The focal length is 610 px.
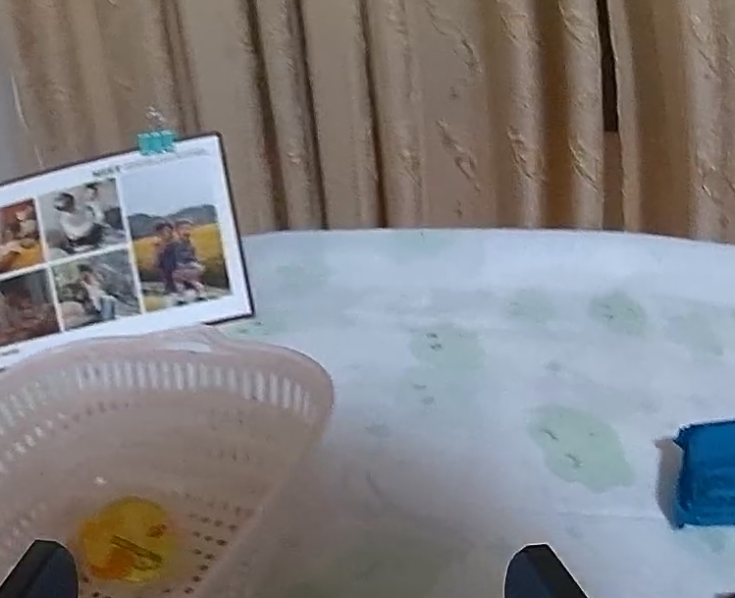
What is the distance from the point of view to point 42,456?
9.72 inches

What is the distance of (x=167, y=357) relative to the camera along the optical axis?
25.7cm

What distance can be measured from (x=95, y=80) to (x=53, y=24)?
144mm

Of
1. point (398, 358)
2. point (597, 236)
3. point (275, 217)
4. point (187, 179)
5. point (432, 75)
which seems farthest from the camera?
point (275, 217)

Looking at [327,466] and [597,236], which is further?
[597,236]

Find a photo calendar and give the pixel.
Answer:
[67,257]

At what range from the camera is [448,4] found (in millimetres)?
862

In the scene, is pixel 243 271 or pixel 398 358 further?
pixel 243 271

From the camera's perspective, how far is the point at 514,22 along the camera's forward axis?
0.772 m

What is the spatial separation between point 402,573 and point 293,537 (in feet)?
0.168

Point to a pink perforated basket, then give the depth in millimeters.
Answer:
(189,395), 256 millimeters

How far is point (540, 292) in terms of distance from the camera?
454 millimetres

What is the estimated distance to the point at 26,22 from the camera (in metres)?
0.939

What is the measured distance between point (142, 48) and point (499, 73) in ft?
1.831

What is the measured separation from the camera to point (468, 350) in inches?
14.96

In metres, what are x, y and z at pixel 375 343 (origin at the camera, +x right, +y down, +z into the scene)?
(0.005, 0.029, 0.399)

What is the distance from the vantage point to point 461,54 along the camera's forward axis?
0.893 metres

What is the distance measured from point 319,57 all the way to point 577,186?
1.387ft

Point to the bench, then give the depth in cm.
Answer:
[462,347], 38.6 cm

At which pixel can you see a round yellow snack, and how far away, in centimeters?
[127, 540], 20.2 centimeters

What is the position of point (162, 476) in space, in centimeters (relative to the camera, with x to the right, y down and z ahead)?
(-9.4, 8.1, 25.8)
